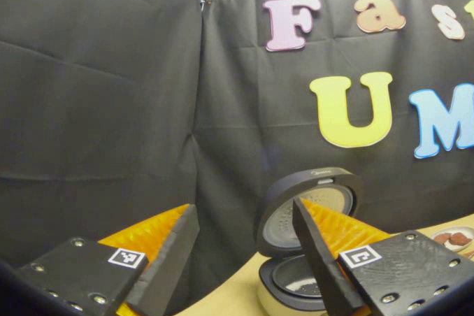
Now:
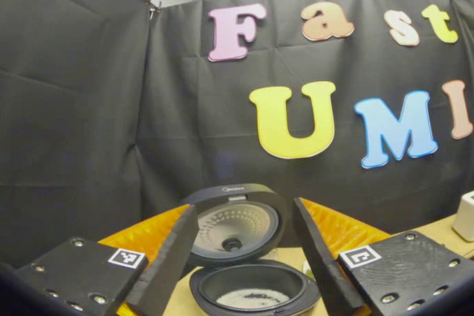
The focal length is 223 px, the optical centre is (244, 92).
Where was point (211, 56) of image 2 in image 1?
[269, 46]
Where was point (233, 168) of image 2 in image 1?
[293, 158]
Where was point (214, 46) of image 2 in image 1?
[272, 36]
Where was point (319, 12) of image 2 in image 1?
[371, 4]
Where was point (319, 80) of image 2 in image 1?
[376, 71]
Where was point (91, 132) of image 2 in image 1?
[149, 121]
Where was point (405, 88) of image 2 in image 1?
[454, 80]
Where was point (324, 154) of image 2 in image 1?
[382, 143]
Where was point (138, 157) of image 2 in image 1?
[195, 147]
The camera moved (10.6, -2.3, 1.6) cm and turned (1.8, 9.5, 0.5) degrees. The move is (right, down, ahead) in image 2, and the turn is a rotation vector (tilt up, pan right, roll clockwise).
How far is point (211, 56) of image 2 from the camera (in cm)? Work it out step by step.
Match in image 1: (269, 46)
Lens distortion: too large to triangulate
Depth: about 108.2 cm
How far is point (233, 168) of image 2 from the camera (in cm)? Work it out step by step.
Match in image 1: (293, 158)
Lens distortion: too large to triangulate
Depth: about 85.9 cm
